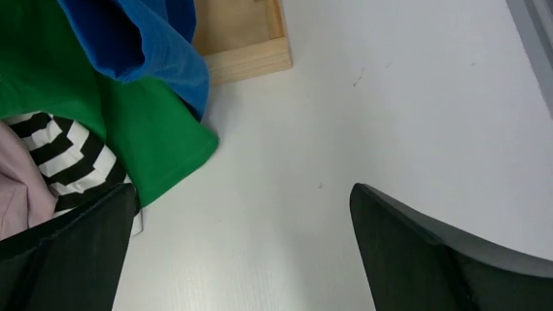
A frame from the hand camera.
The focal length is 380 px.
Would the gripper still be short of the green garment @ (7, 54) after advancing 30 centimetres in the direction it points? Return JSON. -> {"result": false}
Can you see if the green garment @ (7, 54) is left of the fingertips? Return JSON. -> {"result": true}
